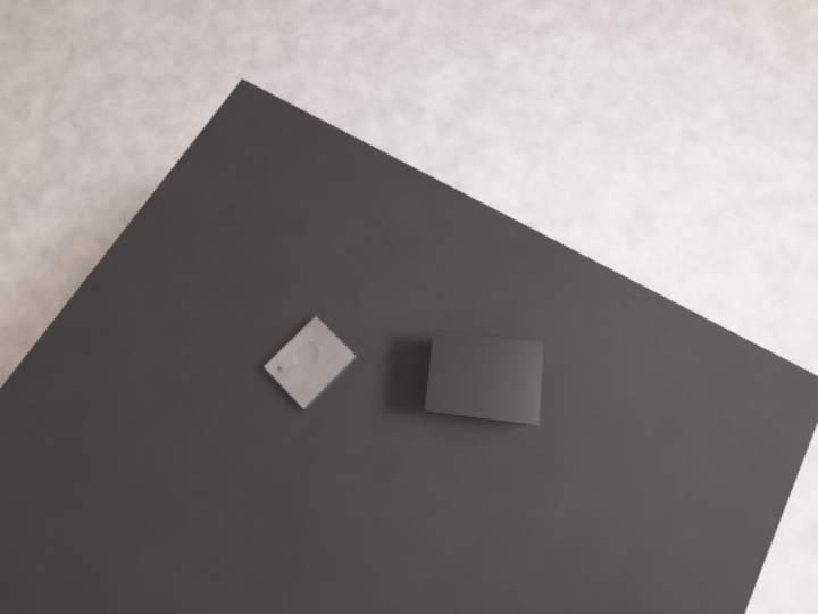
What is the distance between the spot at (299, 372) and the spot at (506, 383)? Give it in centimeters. Roughly 20.8 cm
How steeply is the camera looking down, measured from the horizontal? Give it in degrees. Roughly 76 degrees
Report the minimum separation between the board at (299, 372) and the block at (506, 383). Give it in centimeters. Roughly 7.7 cm
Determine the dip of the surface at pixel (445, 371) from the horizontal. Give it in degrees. Roughly 0 degrees
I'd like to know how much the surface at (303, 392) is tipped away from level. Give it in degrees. Roughly 0 degrees
